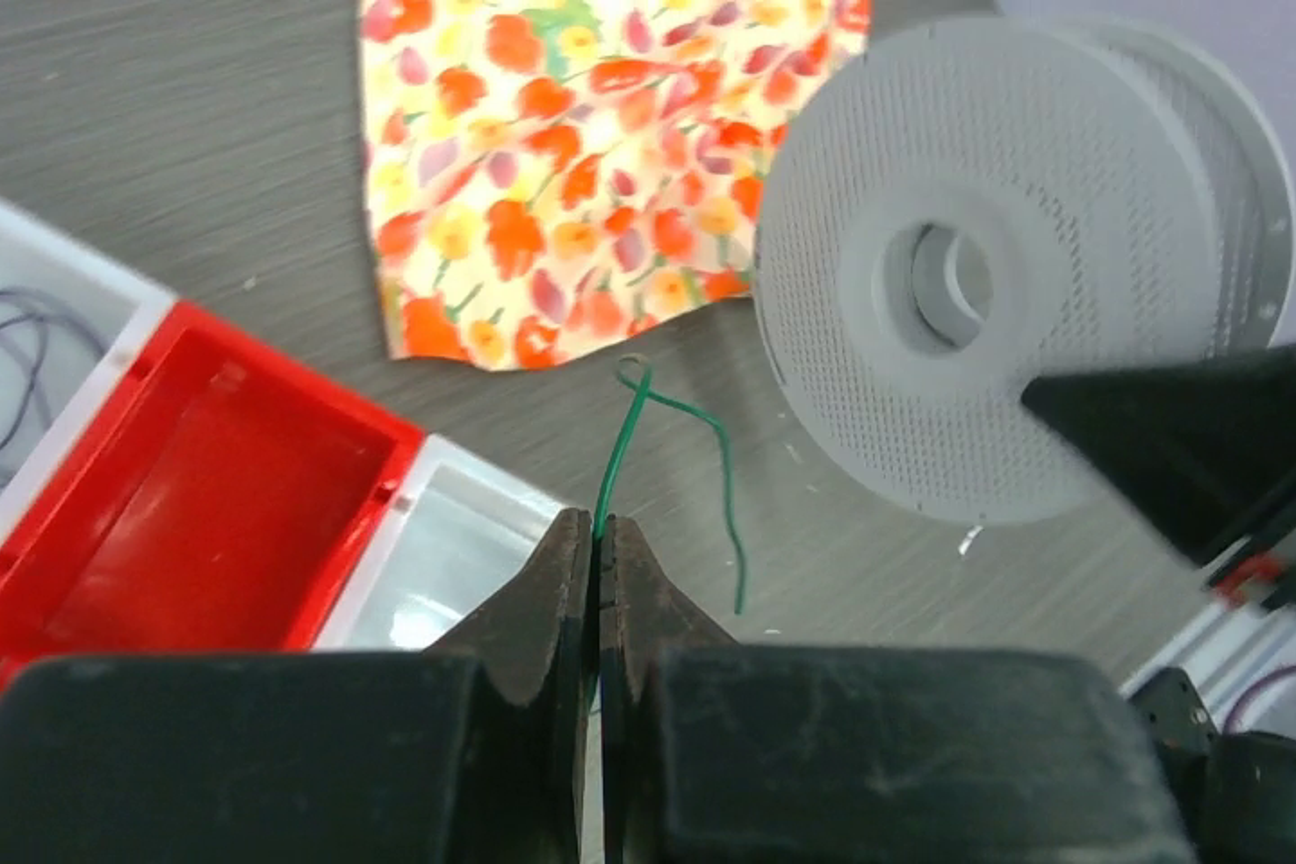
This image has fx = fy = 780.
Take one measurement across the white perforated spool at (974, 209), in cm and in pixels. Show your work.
Actual size ≈ 15.0 cm
Edge pixels: (844, 70), (1119, 364)
Size in the image = √((1119 − 844)² + (364 − 70)²) = 403 px
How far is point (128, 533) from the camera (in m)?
0.378
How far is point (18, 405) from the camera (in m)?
0.367
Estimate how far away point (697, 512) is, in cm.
48.0
